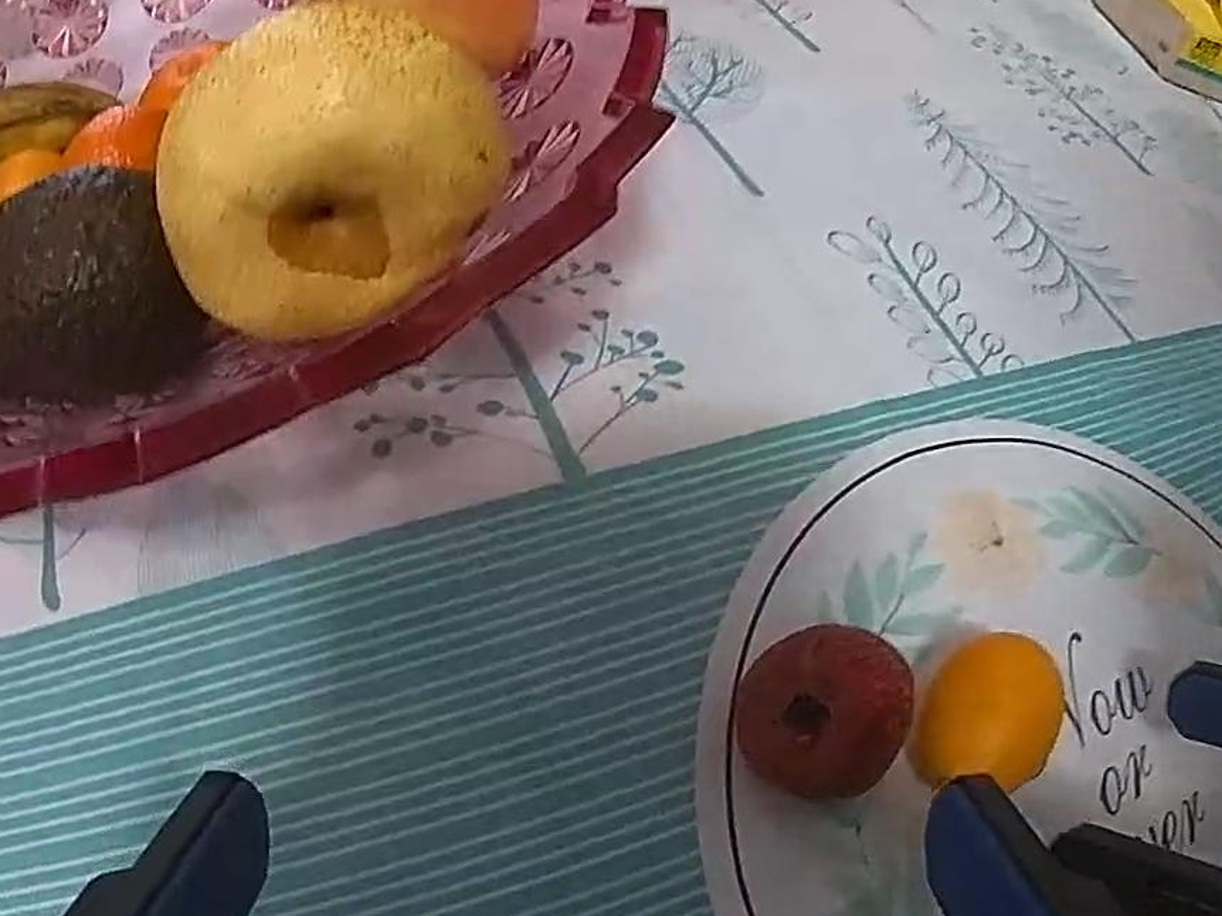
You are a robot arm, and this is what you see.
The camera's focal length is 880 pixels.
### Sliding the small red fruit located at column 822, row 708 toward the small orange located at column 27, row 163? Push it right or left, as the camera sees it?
Left.

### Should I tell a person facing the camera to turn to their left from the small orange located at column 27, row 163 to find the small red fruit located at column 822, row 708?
Yes.

